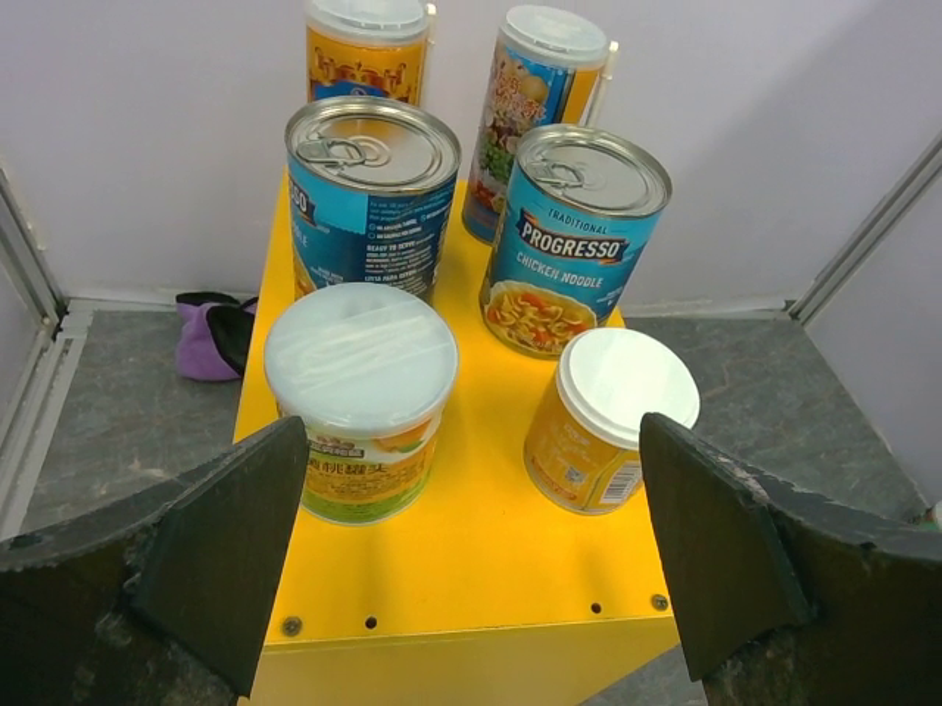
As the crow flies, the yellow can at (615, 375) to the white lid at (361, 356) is 0.113 m.
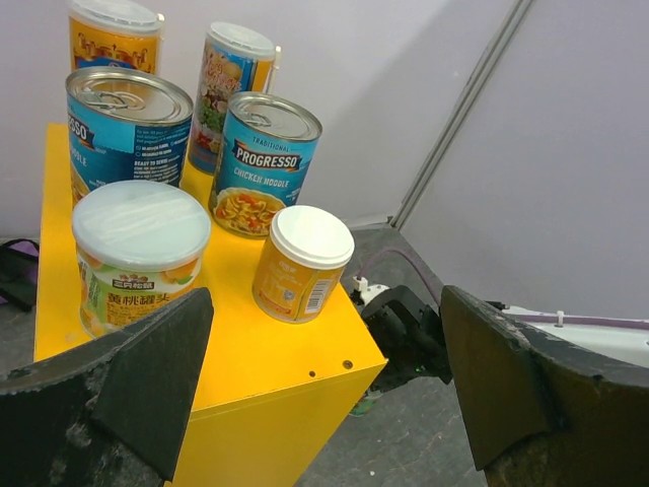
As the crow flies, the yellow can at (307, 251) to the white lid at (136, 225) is 0.111 m.
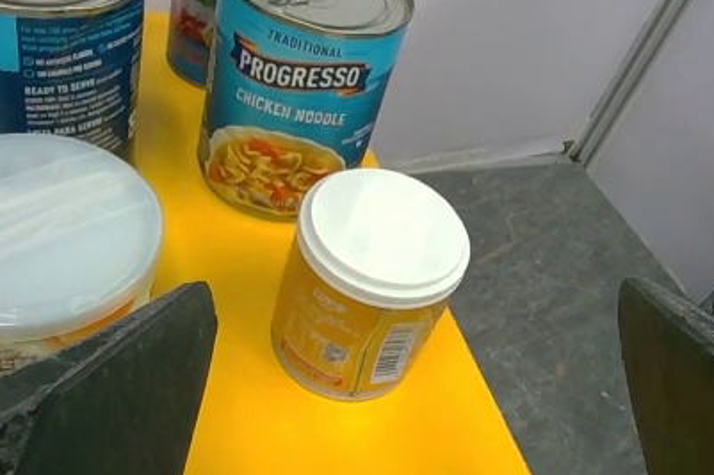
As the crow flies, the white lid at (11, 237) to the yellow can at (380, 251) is 0.115 m.
